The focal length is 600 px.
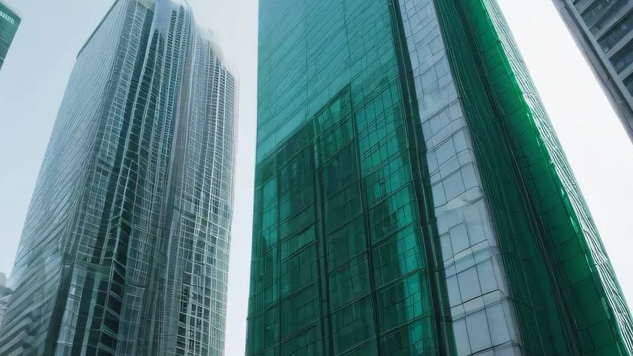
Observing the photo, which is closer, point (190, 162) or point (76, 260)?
point (76, 260)

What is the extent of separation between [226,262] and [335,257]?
36.0 m

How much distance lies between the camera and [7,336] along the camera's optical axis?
57.6m

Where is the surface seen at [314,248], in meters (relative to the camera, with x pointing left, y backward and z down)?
(0.18, -39.70, 4.63)

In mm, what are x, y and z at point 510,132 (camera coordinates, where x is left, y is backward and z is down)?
(-13284, -42061, -3146)

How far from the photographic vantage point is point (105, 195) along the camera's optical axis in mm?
61661

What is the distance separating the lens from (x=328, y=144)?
144 feet

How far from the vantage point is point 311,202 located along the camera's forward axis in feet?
138

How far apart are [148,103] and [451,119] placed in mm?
48895

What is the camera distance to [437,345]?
28637 mm

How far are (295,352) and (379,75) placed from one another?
19505 mm

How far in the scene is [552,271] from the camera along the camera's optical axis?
35.0 meters

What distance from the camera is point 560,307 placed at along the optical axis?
108 feet

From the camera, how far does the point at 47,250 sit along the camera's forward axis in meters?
61.0

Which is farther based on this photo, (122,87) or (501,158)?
(122,87)

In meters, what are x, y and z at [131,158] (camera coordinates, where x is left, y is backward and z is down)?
(21.43, -67.43, -2.20)

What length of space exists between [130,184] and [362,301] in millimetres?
40031

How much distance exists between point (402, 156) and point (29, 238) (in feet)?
169

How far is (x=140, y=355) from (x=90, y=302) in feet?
24.2

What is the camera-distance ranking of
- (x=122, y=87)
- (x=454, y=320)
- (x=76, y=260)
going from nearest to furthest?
(x=454, y=320), (x=76, y=260), (x=122, y=87)

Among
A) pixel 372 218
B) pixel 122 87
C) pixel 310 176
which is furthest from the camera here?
pixel 122 87

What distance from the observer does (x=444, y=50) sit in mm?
38124

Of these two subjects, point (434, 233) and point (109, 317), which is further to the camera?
point (109, 317)
